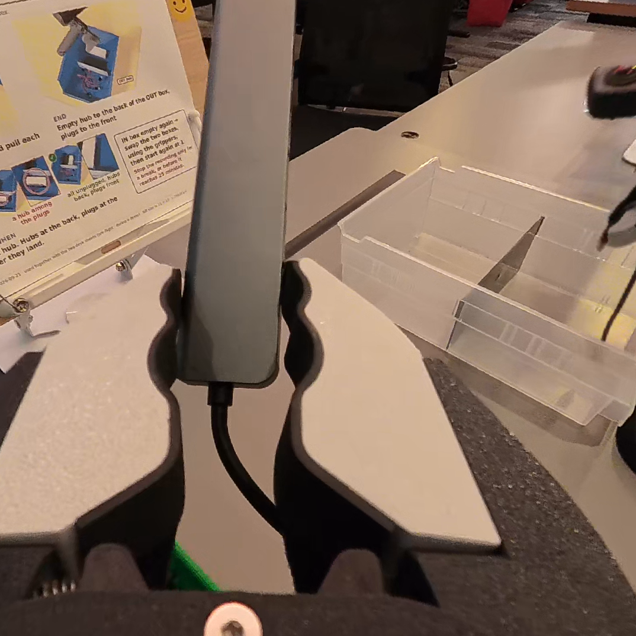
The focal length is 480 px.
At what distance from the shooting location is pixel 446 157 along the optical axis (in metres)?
0.877

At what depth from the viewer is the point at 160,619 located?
0.050 metres

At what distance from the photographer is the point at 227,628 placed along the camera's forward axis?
5.2 cm

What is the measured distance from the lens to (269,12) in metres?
0.155

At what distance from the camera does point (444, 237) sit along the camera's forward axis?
2.221ft

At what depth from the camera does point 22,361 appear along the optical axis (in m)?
0.083

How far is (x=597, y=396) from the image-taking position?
450 millimetres

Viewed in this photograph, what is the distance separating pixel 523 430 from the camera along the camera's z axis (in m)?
0.471

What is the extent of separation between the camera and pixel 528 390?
0.496m
